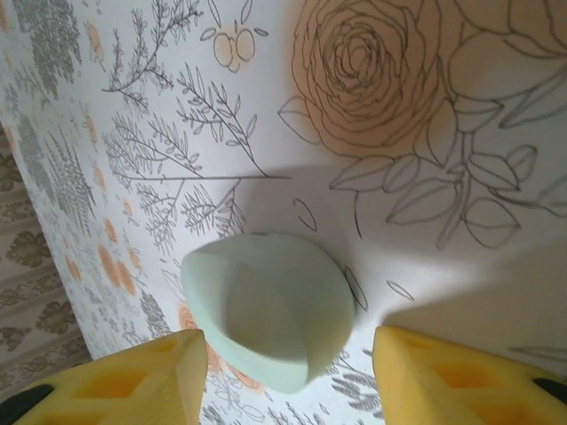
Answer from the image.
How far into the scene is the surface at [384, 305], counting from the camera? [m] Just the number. 0.089
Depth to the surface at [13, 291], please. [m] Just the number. 0.599
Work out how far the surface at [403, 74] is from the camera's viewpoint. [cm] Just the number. 6.7
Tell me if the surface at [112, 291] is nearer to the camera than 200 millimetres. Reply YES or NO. NO
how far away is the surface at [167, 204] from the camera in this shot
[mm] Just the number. 166
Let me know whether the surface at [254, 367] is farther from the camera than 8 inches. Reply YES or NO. NO
